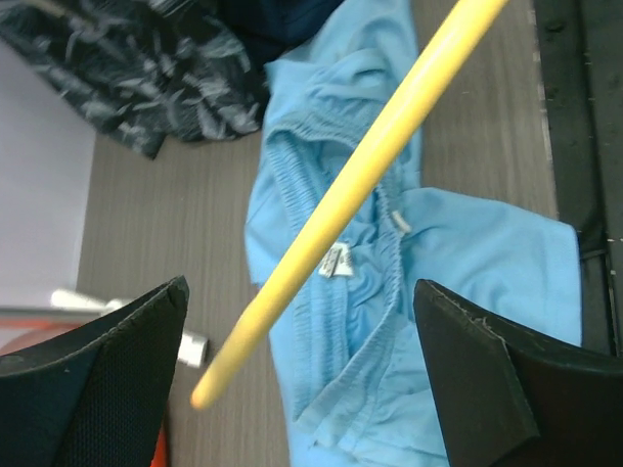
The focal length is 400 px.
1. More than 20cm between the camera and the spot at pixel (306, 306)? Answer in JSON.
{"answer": true}
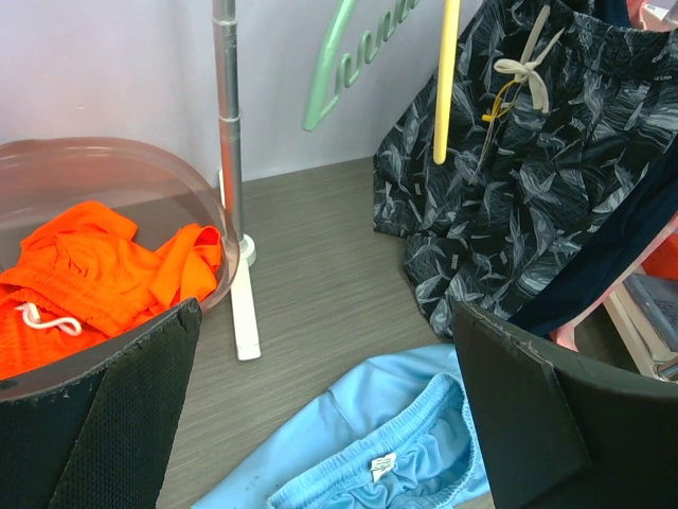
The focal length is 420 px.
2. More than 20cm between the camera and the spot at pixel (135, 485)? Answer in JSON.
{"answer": false}
